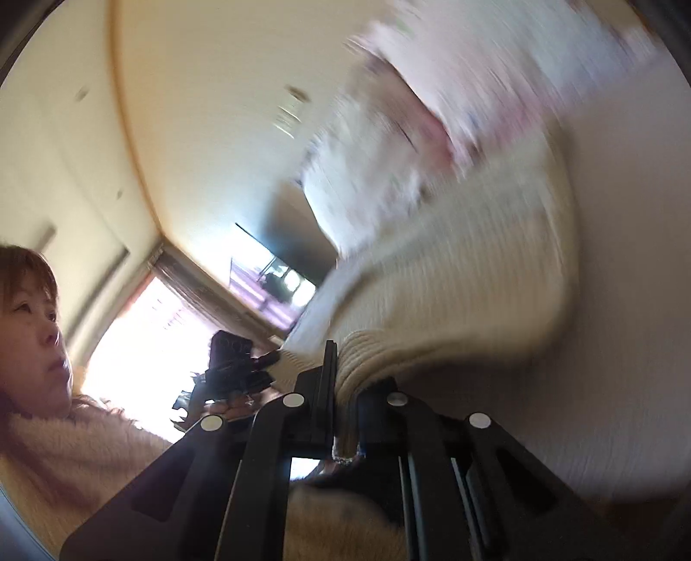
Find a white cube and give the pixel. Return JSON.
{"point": null}
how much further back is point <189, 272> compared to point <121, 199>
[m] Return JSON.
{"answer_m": 1.20}
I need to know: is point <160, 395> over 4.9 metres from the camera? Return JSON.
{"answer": false}
